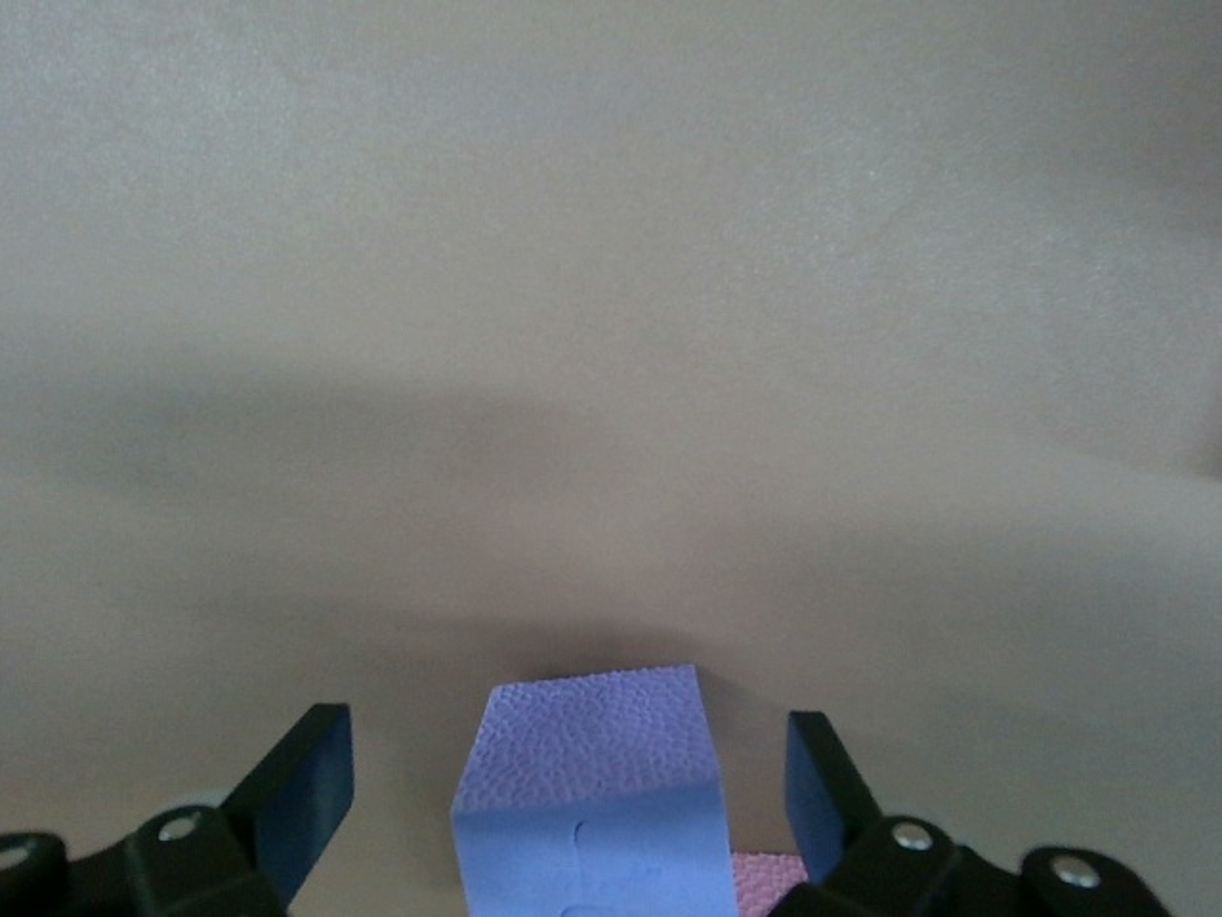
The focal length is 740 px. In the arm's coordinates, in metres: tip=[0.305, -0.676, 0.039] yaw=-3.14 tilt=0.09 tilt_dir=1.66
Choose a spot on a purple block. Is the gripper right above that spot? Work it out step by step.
Purple block: pixel (594, 780)
Spot straight below the gripper: (570, 746)
Offset right in the picture ≈ 0.006 m
Offset up in the picture ≈ -0.001 m
Picture right, in the arm's axes = (cos(yaw), sin(yaw)) = (cos(-3.14), sin(-3.14)) = (-1.000, -0.002)
Picture up, in the arm's axes = (-sin(yaw), cos(yaw)) = (0.002, -1.000)
Move = offset right * picture right + offset up * picture up = 0.006 * (-1.000, -0.002) + (-0.001) * (0.002, -1.000) = (-0.006, 0.001) m
Target = tip + move = (0.305, -0.676) + (-0.006, 0.001) = (0.299, -0.675) m
Distance to move = sqrt((-0.006)^2 + 0.001^2) = 0.006 m
Lined up (within 0.02 m)? 0.006 < 0.02, so yes
